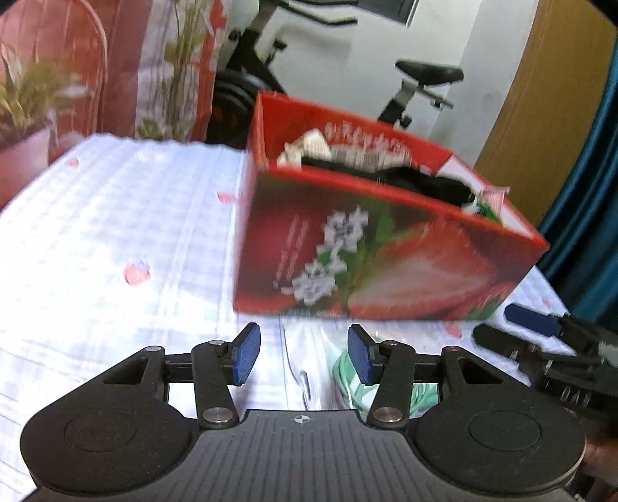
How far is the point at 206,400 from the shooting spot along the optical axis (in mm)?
65

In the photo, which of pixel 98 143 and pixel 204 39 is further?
pixel 204 39

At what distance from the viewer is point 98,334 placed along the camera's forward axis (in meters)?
0.171

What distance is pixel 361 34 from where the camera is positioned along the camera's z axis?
36.81 inches

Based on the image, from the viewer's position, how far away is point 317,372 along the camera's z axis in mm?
206

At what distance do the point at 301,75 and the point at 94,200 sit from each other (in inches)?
44.02

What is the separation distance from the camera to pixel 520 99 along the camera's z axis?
0.517 m

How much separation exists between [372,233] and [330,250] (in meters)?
0.030

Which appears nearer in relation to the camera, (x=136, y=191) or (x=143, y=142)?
(x=136, y=191)

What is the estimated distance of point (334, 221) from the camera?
0.572ft

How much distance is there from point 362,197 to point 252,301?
0.369ft

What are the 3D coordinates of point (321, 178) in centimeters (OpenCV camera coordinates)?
(0.8, -4.6, 15.4)

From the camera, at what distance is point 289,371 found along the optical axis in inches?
7.92

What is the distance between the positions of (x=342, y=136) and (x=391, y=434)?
36.3cm

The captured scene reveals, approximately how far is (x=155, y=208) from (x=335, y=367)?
0.255 m

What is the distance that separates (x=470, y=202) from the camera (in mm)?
256

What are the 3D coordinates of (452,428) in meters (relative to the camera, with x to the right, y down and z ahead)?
(0.033, 0.037, 0.051)

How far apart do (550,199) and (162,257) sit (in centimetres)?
99.6

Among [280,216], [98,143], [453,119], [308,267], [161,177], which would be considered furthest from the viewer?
[453,119]

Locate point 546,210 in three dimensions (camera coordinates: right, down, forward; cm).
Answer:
(76.0, -16.5, 66.9)

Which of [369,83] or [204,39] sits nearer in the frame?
[204,39]

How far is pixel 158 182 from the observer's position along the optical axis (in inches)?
13.20

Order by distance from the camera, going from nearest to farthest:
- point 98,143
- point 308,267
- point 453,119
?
1. point 308,267
2. point 98,143
3. point 453,119
